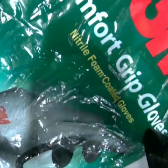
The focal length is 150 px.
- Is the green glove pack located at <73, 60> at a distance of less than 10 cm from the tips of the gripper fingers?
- Yes
